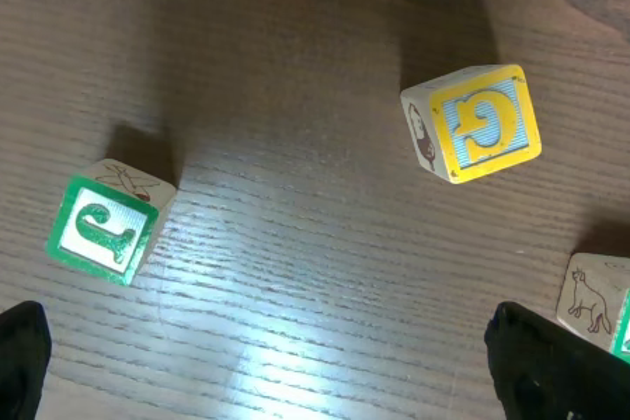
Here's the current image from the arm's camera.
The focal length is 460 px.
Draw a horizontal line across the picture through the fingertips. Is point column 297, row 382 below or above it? Point column 297, row 382 appears below the fingertips in the picture.
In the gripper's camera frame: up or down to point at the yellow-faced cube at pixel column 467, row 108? Should be up.
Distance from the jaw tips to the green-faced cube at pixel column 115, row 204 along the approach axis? It's 5.3 centimeters.
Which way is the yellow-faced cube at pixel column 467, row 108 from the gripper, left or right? Confirmed: right.
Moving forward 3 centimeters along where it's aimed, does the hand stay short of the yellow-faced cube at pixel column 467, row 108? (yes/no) Yes.
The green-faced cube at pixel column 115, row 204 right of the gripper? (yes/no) No.
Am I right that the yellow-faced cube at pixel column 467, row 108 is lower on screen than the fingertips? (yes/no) No.
